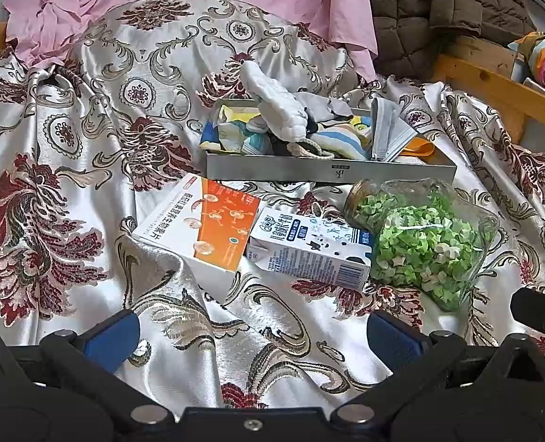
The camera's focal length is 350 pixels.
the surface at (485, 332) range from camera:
9.1 in
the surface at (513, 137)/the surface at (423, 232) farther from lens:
the surface at (513, 137)
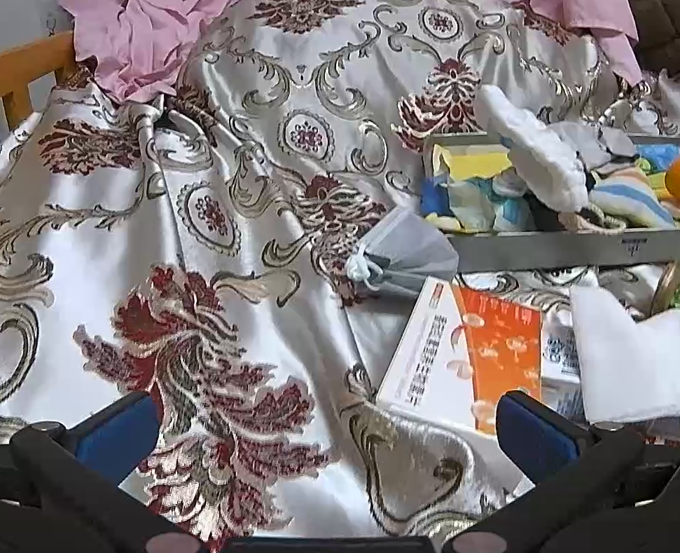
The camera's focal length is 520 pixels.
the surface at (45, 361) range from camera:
8.7 in
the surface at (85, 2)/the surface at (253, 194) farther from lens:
the surface at (85, 2)
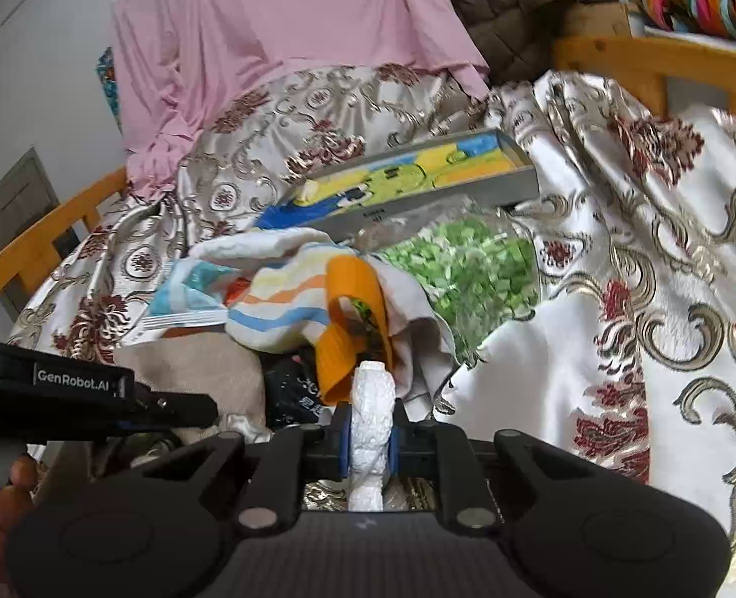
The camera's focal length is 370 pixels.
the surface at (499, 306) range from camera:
9.4 in
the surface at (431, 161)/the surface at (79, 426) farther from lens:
the surface at (431, 161)
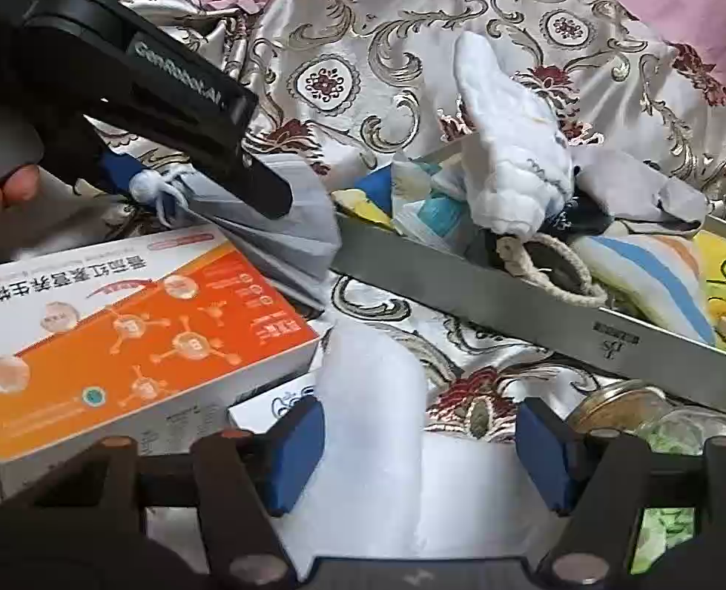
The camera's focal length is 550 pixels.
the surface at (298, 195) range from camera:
11.4 in
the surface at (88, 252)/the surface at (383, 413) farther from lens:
the surface at (88, 252)
